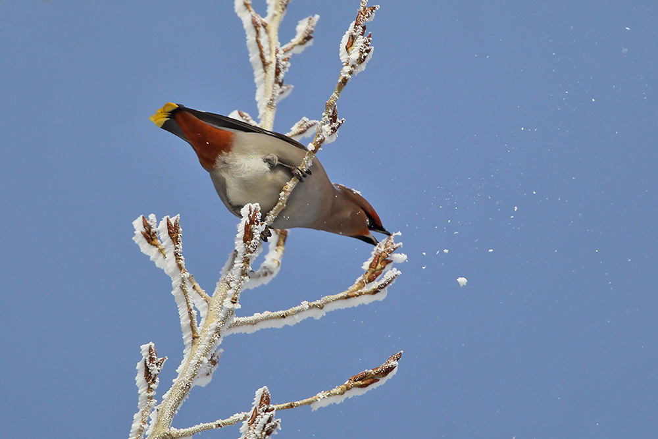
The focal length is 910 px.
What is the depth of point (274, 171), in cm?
62.5
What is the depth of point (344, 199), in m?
0.670
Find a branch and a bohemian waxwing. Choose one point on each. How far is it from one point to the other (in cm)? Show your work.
Branch: at (334, 300), depth ~ 61.0 cm
Bohemian waxwing: at (268, 174), depth ~ 62.1 cm
Gap across the image ~ 9.7 cm
Depth gap = 62.1 - 61.0 = 1.1 cm
Total distance = sqrt(gap across the image**2 + depth gap**2) = sqrt(9.7**2 + 1.1**2) = 9.8 cm
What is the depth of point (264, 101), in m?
0.700
